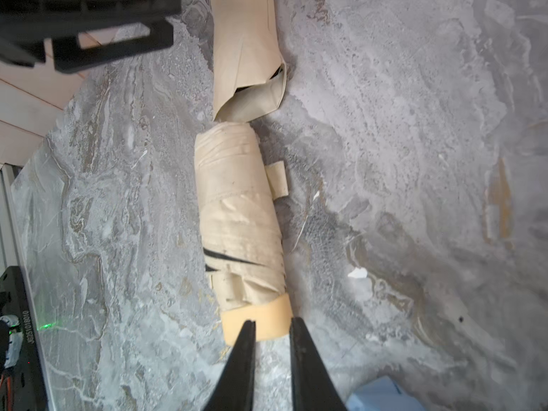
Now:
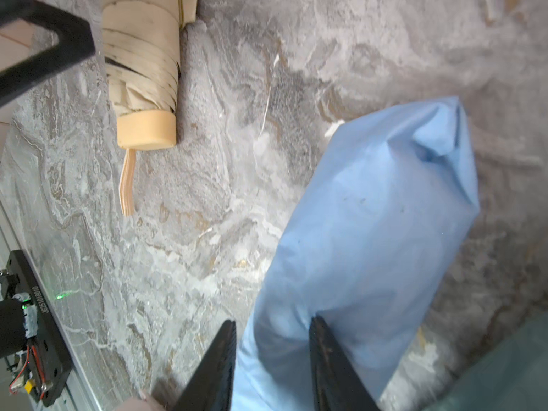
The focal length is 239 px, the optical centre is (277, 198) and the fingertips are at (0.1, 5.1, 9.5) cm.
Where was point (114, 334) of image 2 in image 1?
[103, 390]
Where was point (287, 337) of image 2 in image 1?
out of view
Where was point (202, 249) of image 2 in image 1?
[217, 335]
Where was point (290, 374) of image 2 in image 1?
out of view
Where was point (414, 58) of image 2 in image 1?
[428, 242]
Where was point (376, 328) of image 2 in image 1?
out of view
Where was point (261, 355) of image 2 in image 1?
out of view
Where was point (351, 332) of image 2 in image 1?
out of view
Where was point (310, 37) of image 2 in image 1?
[347, 189]
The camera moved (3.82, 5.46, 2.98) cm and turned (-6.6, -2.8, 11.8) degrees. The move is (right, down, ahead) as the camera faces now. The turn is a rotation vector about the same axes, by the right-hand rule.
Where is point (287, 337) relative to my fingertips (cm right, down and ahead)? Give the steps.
In image 1: out of view, so can't triangulate
Depth by eye: about 9.7 cm
Right of the camera: about 0.4 cm
Down from the camera: about 5.3 cm
Offset = (right, down, depth) - fingertips = (0.4, 5.3, 9.7) - (0.1, 5.1, 9.5) = (0.3, 0.2, 0.2) cm
Between the fingers? yes
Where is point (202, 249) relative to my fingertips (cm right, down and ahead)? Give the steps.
In image 1: (217, 335)
Lens distortion: small, but non-square pixels can throw off triangulation
Depth by eye: about 18.5 cm
Right of the camera: about -5.8 cm
Down from the camera: about 3.7 cm
Offset = (right, down, depth) - fingertips = (-5.8, 3.7, 18.5) - (0.1, 5.1, 9.5) = (-5.9, -1.4, 9.0) cm
Between the fingers? no
